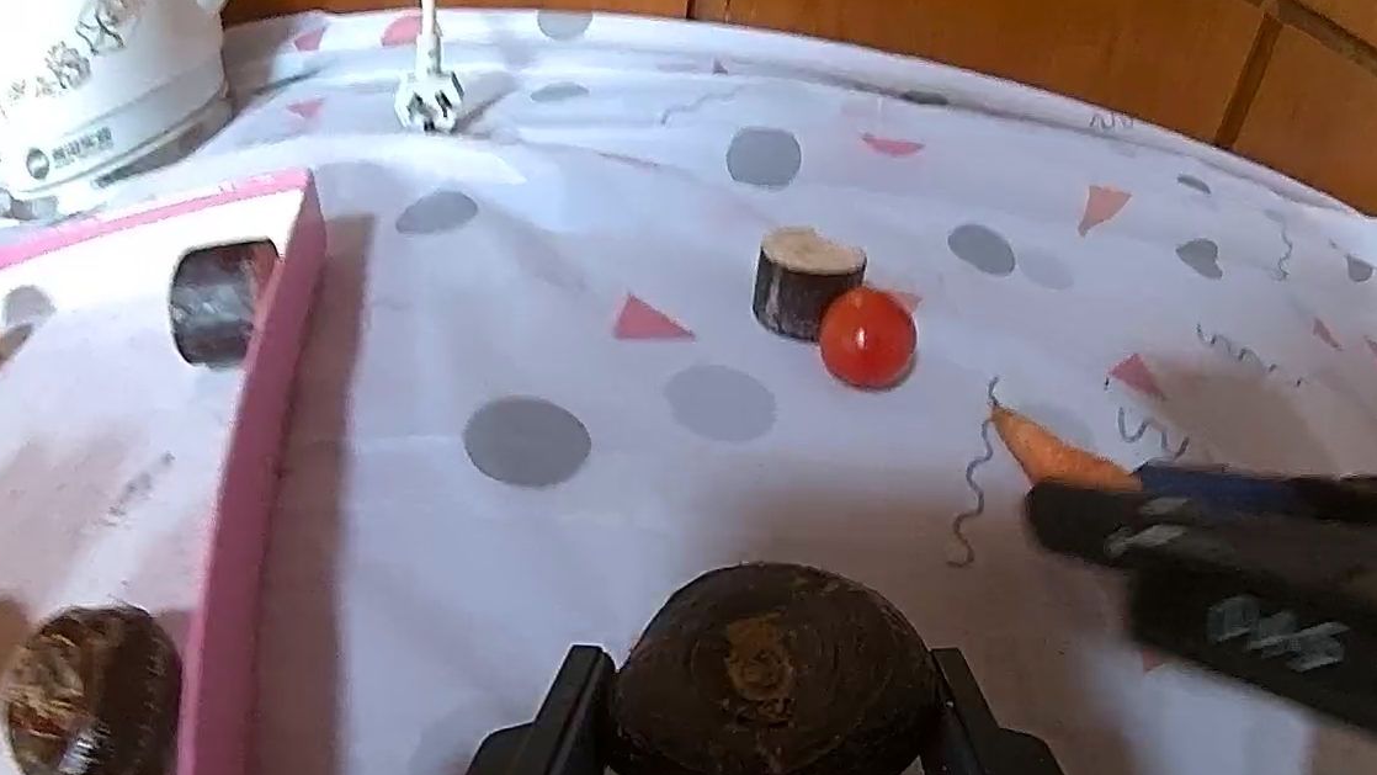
Determine which object is narrower in real life: the cherry tomato at (867,335) or the dark brown round fruit at (771,696).
=> The cherry tomato.
Taking the dark brown round fruit at (771,696) as the starting point, is the cherry tomato at (867,335) up or down in the frame?
=> Up.
Measured from the camera, is the dark brown round fruit at (771,696) closer or farther than the cherry tomato at (867,335)?
=> Closer.
